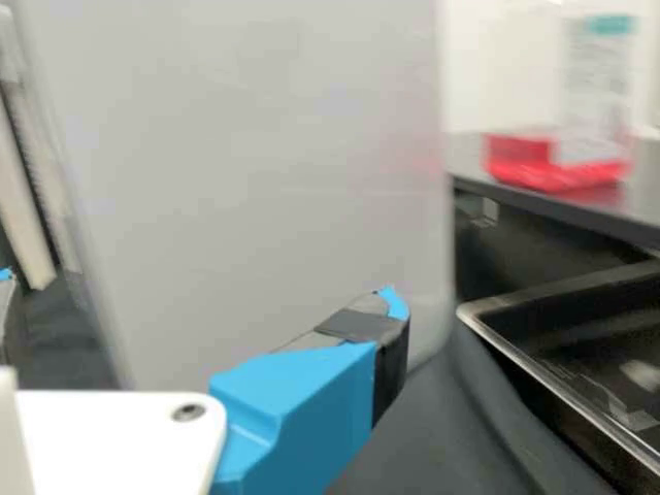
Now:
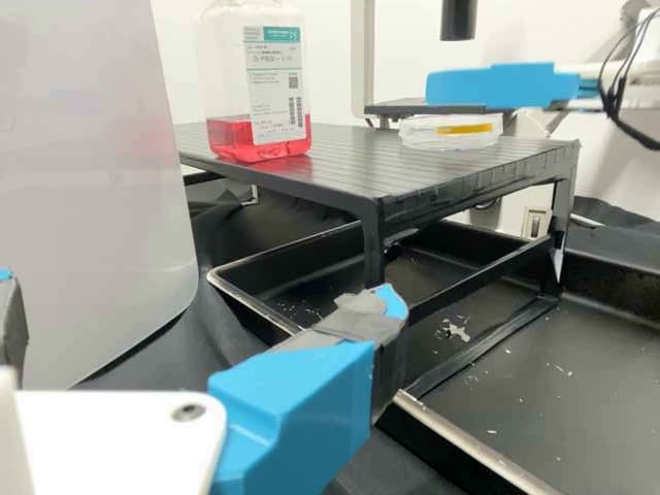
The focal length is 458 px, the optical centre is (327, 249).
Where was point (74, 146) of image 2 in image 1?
[352, 170]
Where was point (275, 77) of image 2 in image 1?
[592, 79]
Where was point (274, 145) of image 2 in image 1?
[575, 165]
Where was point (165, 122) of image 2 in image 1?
[438, 141]
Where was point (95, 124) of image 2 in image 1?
[373, 145]
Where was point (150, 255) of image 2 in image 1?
[406, 288]
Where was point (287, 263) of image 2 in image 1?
[558, 312]
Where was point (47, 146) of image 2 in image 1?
[330, 170]
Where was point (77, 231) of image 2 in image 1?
[345, 259]
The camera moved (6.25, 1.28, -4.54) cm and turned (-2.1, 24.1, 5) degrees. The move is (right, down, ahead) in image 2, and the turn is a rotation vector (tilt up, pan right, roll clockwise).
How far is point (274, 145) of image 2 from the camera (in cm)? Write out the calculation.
Match in image 1: (575, 165)
Lens distortion: small
Corrected for the turn = (575, 165) rotated by (2.1, -24.1, -5) degrees = (355, 147)
Shift in x = 355 - 274 = 81 px
Pixels from centre = 355 - 327 = 28 px
Depth = (focal length * move right - pixels from centre * move ahead) / shift = (458 * 6.25 - 28 * (-4.54)) / 81 = (2862.5 - (-127.12)) / 81 = 2989.62 / 81 = 36.9 cm
